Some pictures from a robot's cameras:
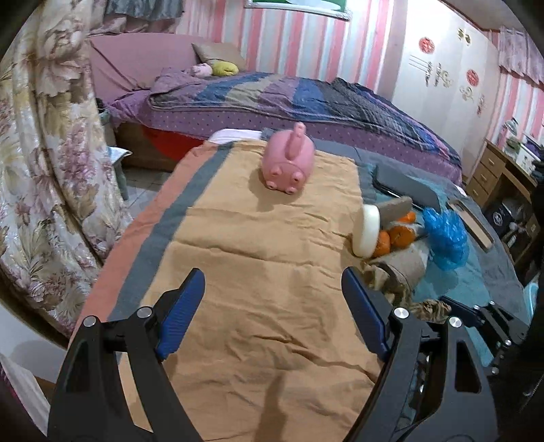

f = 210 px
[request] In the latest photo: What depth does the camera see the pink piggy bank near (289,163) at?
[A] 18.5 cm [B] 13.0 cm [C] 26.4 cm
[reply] C
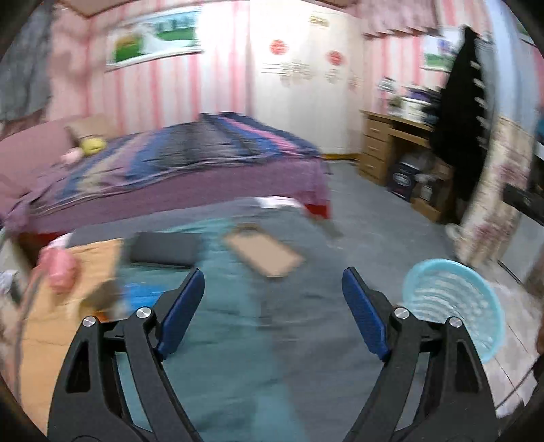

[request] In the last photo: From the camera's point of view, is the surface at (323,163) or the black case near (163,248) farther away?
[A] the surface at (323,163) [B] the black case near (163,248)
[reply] A
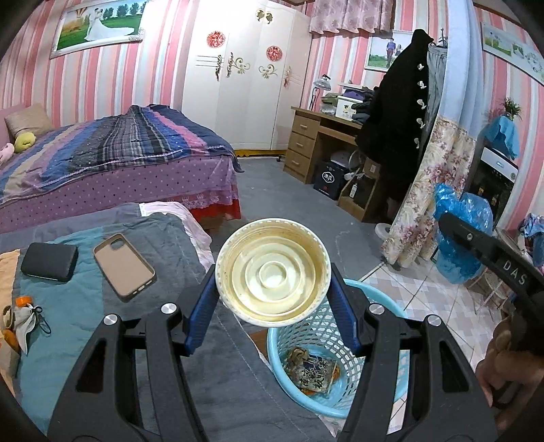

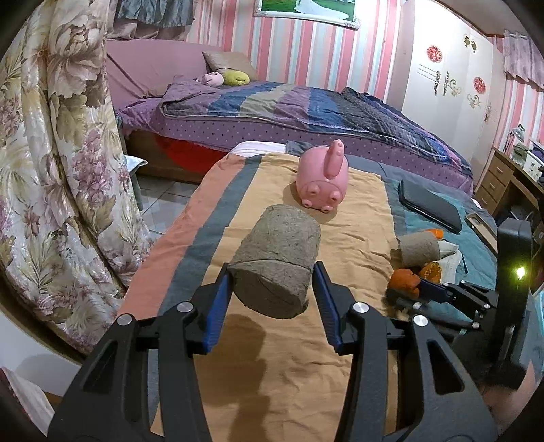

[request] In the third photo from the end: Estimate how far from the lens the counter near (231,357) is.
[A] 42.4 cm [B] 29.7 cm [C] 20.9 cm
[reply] C
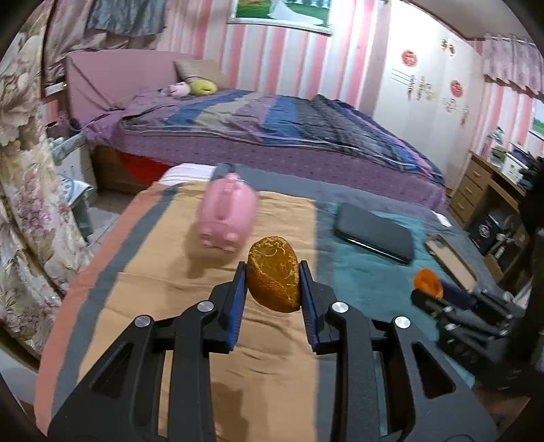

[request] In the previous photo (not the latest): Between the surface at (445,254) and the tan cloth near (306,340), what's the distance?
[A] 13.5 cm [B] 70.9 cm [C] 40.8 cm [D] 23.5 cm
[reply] D
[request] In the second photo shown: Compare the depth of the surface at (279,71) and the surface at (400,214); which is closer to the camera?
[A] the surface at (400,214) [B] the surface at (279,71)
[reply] A
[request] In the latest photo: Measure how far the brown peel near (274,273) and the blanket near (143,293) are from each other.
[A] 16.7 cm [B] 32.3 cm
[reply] A
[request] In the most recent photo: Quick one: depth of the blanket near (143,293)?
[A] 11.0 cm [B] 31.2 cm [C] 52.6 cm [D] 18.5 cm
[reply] D
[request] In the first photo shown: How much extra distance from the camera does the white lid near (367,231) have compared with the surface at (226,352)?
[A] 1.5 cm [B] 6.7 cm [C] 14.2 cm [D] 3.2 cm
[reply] B
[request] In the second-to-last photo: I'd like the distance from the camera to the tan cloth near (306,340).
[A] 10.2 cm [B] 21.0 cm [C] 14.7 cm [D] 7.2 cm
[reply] C
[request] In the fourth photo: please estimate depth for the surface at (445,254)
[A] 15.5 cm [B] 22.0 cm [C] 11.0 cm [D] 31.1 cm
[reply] B
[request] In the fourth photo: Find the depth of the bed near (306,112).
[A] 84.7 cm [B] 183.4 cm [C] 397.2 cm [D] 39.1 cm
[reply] A
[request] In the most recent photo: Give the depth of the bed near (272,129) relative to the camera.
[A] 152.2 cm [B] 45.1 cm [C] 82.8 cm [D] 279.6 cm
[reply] C
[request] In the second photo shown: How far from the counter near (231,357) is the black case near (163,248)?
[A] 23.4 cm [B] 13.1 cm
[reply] A
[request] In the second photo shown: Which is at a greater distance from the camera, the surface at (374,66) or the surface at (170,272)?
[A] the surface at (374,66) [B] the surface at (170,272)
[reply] A
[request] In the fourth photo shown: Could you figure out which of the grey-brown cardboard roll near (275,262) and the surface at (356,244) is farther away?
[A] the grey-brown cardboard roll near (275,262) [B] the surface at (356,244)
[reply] B
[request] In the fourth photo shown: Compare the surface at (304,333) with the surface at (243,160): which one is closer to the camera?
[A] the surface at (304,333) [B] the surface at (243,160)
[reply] A
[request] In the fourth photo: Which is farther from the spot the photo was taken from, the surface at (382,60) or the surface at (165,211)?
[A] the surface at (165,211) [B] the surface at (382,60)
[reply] B
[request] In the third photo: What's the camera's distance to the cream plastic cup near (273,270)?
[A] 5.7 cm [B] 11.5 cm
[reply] B
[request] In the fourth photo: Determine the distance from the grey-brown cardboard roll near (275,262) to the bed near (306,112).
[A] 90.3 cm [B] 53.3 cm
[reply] A
